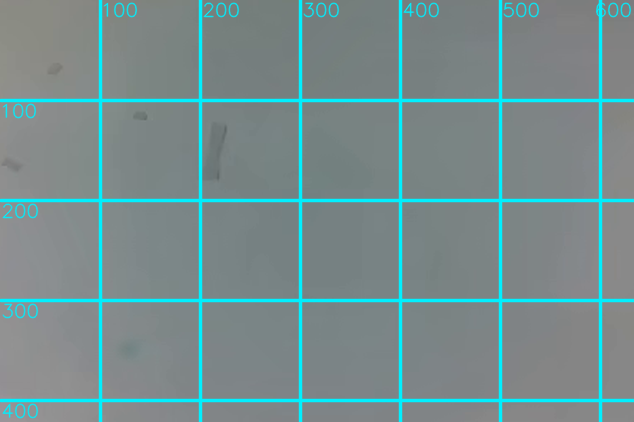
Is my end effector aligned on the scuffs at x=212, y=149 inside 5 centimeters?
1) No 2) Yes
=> 1
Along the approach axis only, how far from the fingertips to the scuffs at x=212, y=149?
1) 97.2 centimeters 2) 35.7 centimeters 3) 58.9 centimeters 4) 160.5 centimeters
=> 2
